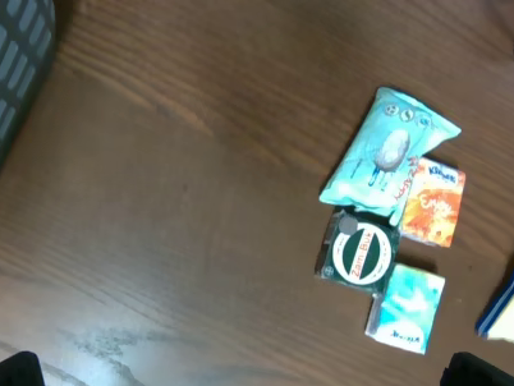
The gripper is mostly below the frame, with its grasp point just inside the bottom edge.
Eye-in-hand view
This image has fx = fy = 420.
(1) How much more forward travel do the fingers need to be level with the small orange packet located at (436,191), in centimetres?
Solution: 28.7cm
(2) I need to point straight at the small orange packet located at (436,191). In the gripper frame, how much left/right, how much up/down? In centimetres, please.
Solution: right 18.1cm / down 6.3cm
